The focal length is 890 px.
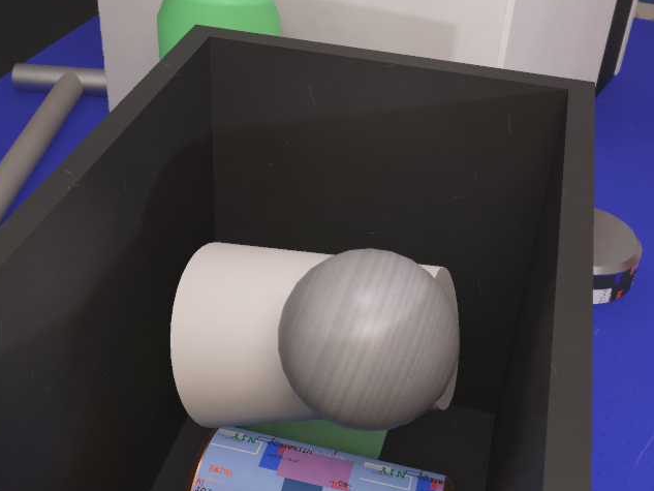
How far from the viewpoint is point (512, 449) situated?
0.351 metres

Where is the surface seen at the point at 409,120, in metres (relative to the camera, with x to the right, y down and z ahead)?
(0.041, -0.062, 0.443)

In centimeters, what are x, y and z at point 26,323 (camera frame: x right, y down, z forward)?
(-10.6, 2.7, 31.3)

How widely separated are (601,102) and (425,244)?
48.6 cm

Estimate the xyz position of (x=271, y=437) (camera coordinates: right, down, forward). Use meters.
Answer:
(-0.028, 0.095, 0.441)

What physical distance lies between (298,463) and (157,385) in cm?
9.1

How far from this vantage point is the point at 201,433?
51.9 cm

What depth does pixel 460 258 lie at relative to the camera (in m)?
0.484

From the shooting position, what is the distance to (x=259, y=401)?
0.384 meters

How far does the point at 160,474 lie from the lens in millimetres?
494

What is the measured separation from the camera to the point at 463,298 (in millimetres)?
498

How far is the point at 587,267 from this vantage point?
304 millimetres

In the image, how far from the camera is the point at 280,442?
43.6cm

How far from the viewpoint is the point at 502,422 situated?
1.477 ft
